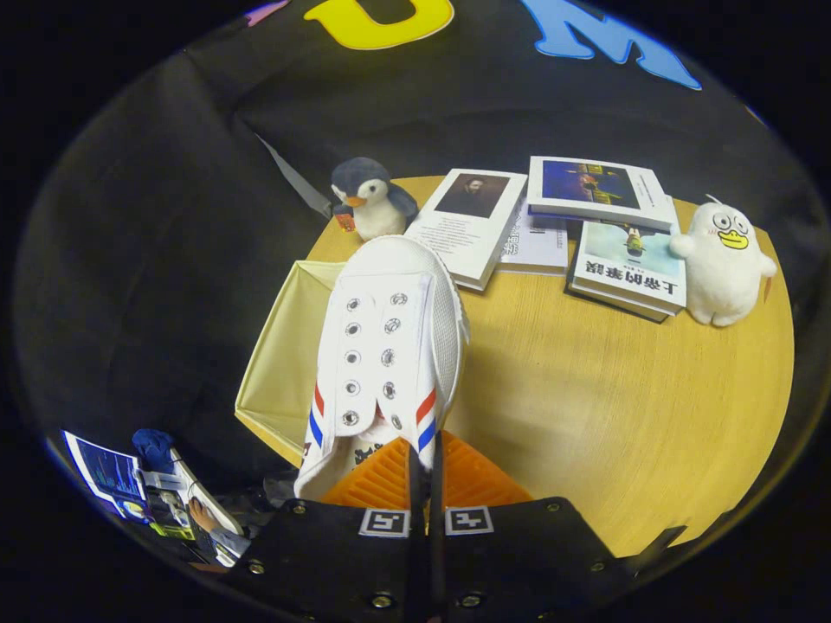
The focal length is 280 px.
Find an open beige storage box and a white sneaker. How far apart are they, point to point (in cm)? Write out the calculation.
Open beige storage box: at (278, 372), depth ≈ 38.5 cm
White sneaker: at (389, 346), depth ≈ 13.1 cm
Difference across the image ≈ 22.1 cm
Depth difference = 38.5 - 13.1 = 25.4 cm
Total distance = √(difference across the image² + depth difference²) = √(22.1² + 25.4²) = 33.7 cm
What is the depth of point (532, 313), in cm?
42.1
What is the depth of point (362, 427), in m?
0.123
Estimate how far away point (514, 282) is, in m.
0.456
